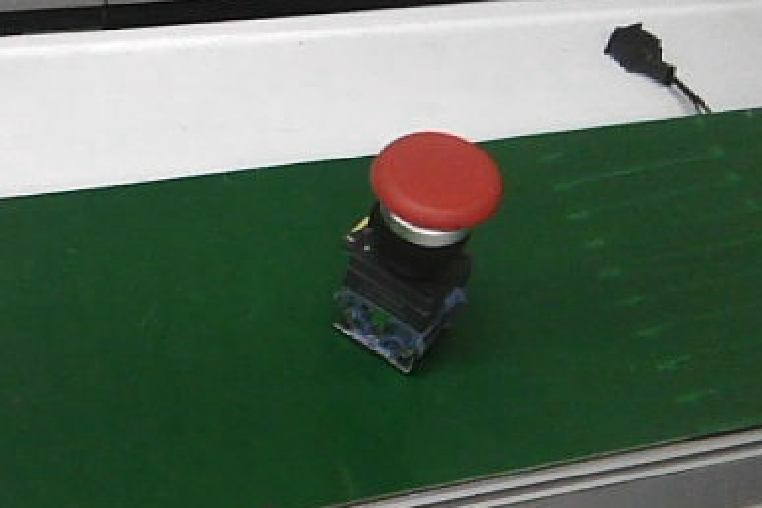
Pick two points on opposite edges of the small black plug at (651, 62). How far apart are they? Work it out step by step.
True size ≈ 4.3 cm
Opposite edges: (614, 31), (673, 80)
Size in pixels = √((673 - 614)² + (80 - 31)²) = 77 px
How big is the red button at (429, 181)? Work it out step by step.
True size ≈ 3.6 cm
Opposite edges: (373, 181), (501, 181)
Size in pixels = 501 - 373 = 128 px
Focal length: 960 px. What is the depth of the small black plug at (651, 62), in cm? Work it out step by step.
Depth = focal length × true size / size in pixels = 960 × 4.3 / 77 = 53.6 cm
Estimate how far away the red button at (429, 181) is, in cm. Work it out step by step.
Depth = focal length × true size / size in pixels = 960 × 3.6 / 128 = 27.0 cm
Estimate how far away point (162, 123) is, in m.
0.497
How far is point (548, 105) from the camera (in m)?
0.528
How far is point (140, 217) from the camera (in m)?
0.365
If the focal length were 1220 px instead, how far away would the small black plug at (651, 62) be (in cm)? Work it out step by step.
Depth = focal length × true size / size in pixels = 1220 × 4.3 / 77 = 68.1 cm
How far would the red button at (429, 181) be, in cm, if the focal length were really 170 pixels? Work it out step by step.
Depth = focal length × true size / size in pixels = 170 × 3.6 / 128 = 4.8 cm
